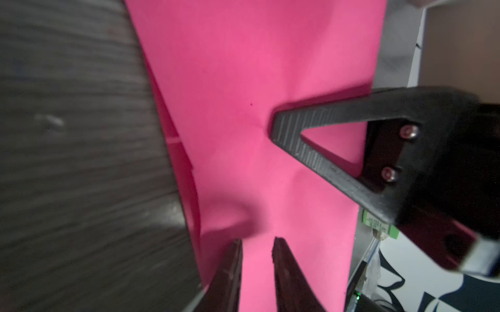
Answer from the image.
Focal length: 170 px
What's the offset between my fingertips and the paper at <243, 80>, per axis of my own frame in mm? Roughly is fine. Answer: 4 millimetres left, 80 millimetres up, 12 millimetres forward
